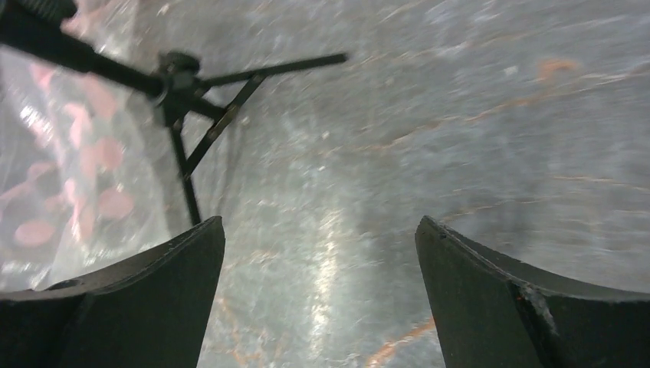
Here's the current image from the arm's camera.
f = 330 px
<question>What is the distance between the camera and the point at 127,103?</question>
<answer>33 centimetres</answer>
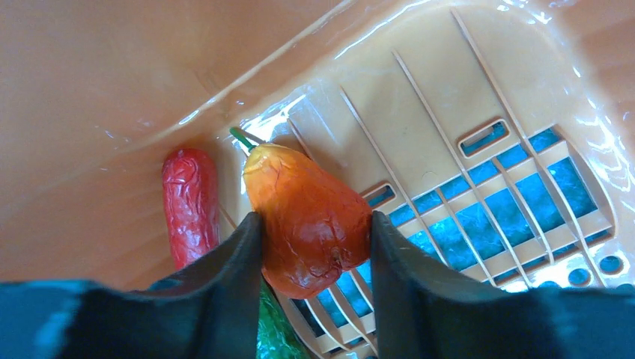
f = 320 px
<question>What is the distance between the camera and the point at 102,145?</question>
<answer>22 centimetres</answer>
